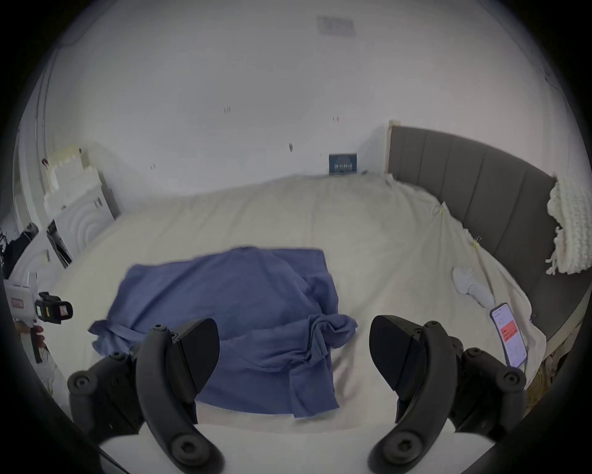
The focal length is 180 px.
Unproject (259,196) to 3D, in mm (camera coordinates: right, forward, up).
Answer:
(-165, 766, 184)

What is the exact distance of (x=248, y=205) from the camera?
70.5 centimetres

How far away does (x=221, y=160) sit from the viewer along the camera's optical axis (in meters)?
0.945

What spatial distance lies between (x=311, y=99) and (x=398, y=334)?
42.25 inches

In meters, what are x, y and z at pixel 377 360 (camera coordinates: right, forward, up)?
(0.049, 0.081, -0.074)

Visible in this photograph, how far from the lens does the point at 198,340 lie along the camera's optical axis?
7.1cm

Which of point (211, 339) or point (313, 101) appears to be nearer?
point (211, 339)

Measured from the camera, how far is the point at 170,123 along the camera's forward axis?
0.757 meters

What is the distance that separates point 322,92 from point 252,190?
68.4 cm

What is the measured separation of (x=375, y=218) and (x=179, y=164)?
1.170 m

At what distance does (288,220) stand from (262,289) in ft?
0.901

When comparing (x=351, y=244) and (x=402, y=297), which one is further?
(x=351, y=244)

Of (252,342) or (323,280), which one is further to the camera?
(323,280)

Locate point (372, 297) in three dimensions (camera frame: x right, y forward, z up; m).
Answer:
(0.144, 0.302, -0.115)

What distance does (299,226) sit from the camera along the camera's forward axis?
527 mm

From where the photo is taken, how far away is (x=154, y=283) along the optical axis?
0.369 meters

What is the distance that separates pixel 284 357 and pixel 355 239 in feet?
1.091

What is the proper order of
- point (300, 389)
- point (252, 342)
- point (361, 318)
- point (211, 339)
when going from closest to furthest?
point (211, 339) < point (300, 389) < point (252, 342) < point (361, 318)

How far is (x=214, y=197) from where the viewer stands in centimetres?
85.7

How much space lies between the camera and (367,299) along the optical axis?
0.302m

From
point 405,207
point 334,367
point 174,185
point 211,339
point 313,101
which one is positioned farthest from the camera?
point 174,185

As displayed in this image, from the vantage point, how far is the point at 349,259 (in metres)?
0.390

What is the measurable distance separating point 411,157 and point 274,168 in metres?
0.754
